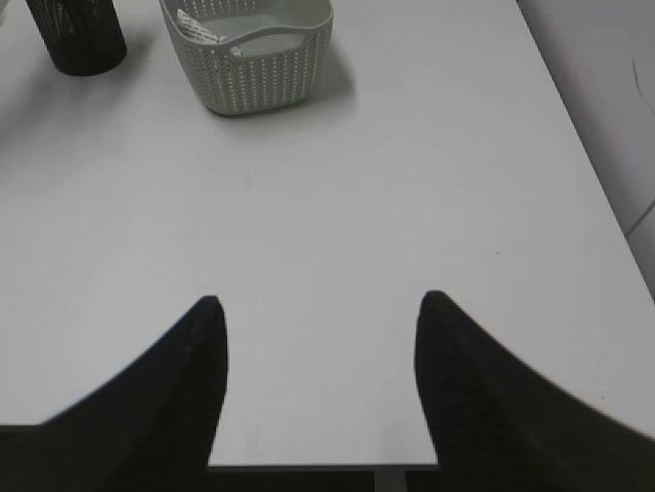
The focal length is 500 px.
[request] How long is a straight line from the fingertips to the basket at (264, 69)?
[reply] 14.6 in
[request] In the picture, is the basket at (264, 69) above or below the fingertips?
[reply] above
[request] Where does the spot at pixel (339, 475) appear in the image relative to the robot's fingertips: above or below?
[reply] below
